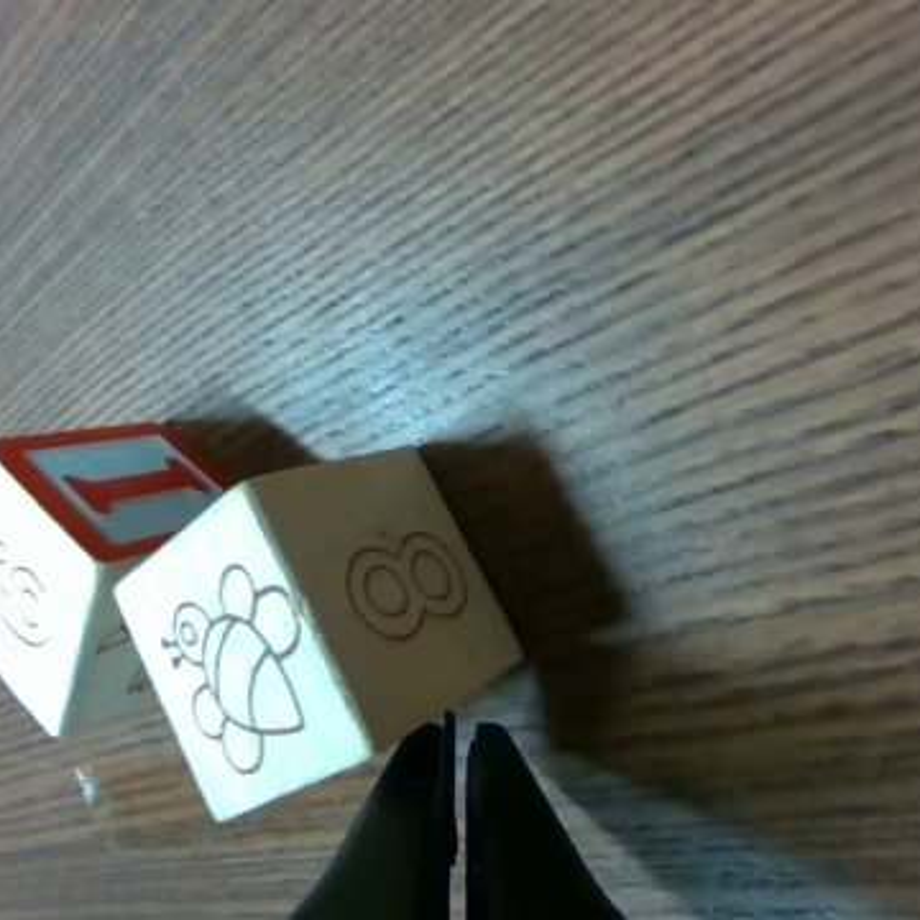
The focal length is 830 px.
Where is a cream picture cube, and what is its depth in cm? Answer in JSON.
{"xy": [310, 612], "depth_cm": 8.2}
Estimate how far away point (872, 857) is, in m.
0.084
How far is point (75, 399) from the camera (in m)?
0.150
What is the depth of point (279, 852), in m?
0.135
